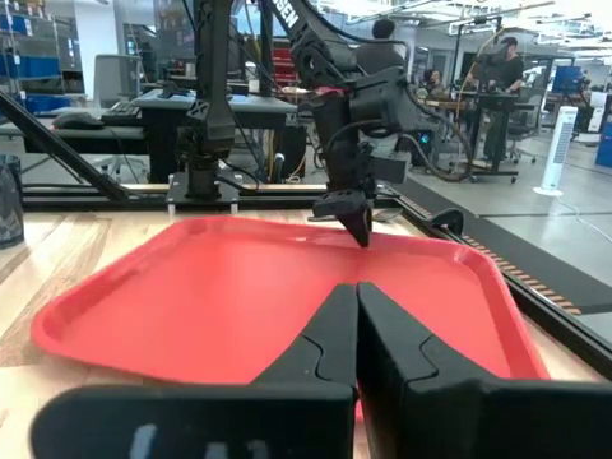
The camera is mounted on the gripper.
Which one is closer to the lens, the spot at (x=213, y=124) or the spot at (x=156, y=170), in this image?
The spot at (x=213, y=124)
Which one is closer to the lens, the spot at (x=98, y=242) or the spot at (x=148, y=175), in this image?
The spot at (x=98, y=242)
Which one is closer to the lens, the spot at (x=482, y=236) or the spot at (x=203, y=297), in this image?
The spot at (x=203, y=297)
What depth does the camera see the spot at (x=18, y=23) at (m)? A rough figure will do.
4.61 meters
